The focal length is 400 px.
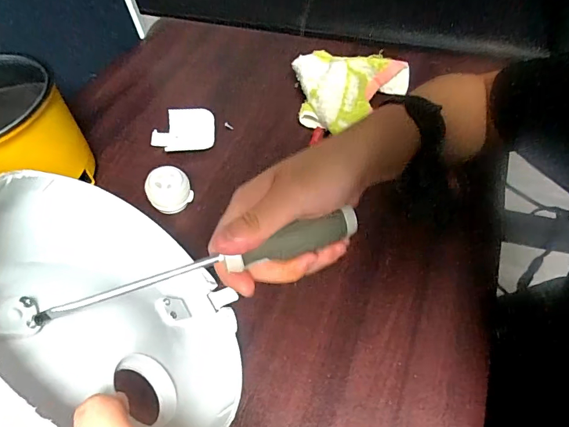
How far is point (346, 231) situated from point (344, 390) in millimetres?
144

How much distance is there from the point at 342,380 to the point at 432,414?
71mm

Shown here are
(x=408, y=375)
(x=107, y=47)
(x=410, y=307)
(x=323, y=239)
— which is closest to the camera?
(x=323, y=239)

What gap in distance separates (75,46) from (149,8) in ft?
0.652

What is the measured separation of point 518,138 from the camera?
1.269ft

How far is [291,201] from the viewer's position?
9.11 inches

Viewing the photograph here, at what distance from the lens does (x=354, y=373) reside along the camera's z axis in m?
0.329

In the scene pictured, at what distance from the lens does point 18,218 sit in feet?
0.902

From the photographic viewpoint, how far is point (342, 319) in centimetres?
36.0

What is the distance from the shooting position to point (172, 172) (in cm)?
44.5

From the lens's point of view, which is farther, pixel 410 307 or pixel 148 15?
pixel 148 15

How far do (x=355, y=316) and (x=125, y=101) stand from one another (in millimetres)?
539

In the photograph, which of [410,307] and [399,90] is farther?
[399,90]

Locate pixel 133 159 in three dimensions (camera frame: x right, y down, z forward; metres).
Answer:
(-0.193, -0.069, 0.522)

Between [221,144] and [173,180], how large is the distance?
0.342ft

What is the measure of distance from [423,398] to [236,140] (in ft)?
1.198

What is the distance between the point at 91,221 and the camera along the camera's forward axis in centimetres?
31.9

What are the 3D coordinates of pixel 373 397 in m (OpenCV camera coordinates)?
(0.071, 0.145, 0.316)

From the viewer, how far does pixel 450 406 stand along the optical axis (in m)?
0.305

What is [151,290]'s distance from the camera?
34.0 cm

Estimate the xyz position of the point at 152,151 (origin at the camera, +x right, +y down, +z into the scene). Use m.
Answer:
(-0.168, -0.079, 0.519)

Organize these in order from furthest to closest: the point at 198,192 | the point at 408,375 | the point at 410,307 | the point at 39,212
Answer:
the point at 198,192 > the point at 410,307 > the point at 408,375 > the point at 39,212
